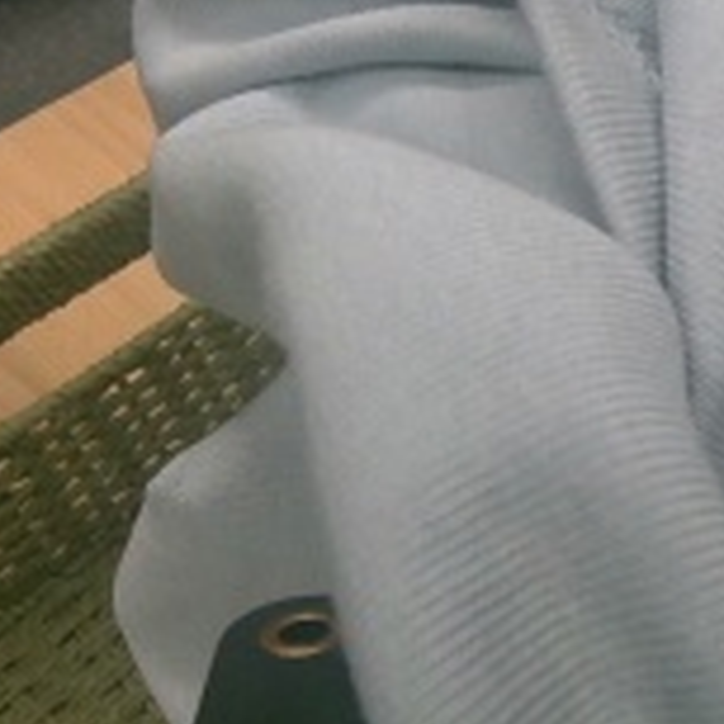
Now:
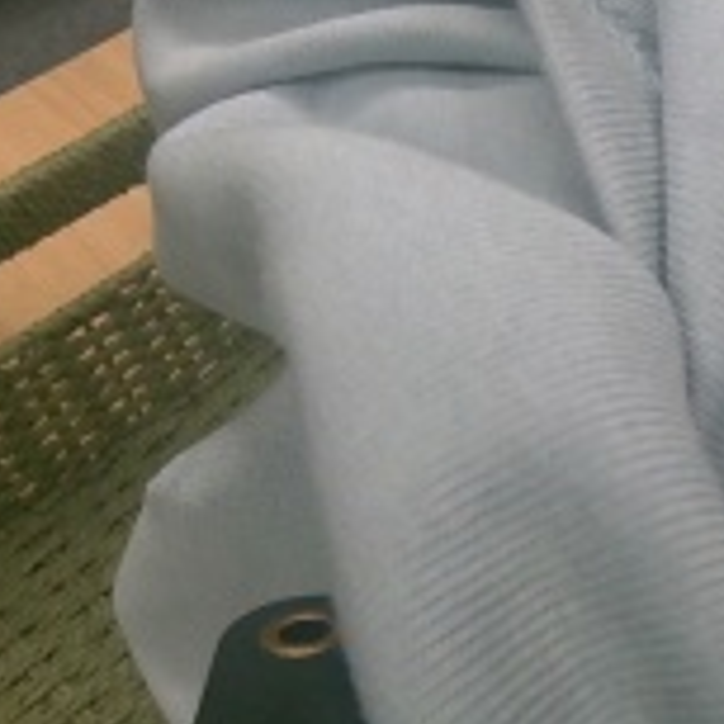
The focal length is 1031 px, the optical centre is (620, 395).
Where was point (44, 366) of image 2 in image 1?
[75, 427]
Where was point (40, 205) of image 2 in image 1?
[73, 262]
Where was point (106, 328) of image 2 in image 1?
[141, 384]
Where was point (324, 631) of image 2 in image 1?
on the gripper
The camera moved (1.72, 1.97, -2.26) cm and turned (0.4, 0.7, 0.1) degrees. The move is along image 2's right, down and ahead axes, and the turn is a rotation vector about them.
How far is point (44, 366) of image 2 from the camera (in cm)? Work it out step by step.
In image 1: (75, 427)
Lens distortion: small
With the camera's turn undone = (75, 427) rotated by (-0.4, -0.7, -0.1) degrees = (59, 435)
Shift in y = 435 - 366 = 69 px
Pixels from centre = 435 - 395 = 40 px
Depth = (focal length * move down - pixels from centre * move ahead) / shift = (1031 * 1.97 - 40 * (-2.26)) / 69 = (2031.07 - (-90.4)) / 69 = 2121.47 / 69 = 30.7 cm
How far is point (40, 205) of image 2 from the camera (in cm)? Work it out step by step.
In image 1: (73, 262)
Lens distortion: small
With the camera's turn undone = (73, 262) rotated by (-0.4, -0.7, -0.1) degrees = (57, 269)
Shift in y = 269 - 205 = 64 px
Pixels from centre = 269 - 395 = -126 px
Depth = (focal length * move down - pixels from centre * move ahead) / shift = (1031 * 1.97 - (-126) * (-2.26)) / 64 = (2031.07 - 284.76) / 64 = 1746.31 / 64 = 27.3 cm
